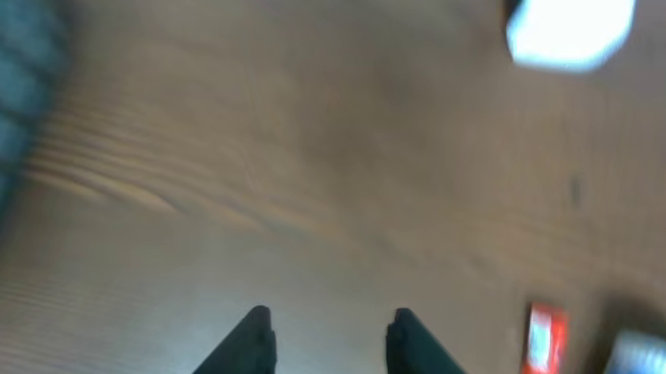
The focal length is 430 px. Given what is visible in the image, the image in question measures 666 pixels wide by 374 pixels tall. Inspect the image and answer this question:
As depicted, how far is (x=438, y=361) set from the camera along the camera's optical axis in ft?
0.227

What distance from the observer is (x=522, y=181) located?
1.246 ft

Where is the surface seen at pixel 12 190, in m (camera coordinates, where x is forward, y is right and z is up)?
(0.338, -0.256, -0.003)

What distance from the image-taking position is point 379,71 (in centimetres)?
38.9

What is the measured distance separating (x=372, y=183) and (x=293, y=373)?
0.540ft

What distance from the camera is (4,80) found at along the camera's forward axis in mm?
333

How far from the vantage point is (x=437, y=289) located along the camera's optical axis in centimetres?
35.4

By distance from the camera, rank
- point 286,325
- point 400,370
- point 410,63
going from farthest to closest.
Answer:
point 410,63, point 286,325, point 400,370

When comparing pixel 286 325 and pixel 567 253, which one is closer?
pixel 286 325

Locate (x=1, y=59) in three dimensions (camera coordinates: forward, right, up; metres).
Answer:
(0.333, -0.263, 0.101)

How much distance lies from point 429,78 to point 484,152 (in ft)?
0.275

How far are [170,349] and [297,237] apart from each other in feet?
0.423

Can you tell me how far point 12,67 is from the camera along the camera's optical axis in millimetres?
337

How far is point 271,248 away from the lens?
35.0 cm

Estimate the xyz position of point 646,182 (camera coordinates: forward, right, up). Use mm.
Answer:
(389, 286, 4)

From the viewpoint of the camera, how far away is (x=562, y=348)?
353 mm

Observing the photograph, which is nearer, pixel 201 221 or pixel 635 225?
pixel 201 221

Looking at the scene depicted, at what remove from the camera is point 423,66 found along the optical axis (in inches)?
15.53

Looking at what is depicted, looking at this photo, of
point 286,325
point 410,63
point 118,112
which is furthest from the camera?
point 410,63

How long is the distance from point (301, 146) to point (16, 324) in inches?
10.21

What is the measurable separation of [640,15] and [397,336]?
0.495 meters

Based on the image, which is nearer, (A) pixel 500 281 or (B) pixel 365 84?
(A) pixel 500 281

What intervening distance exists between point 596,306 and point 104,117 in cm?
44.7
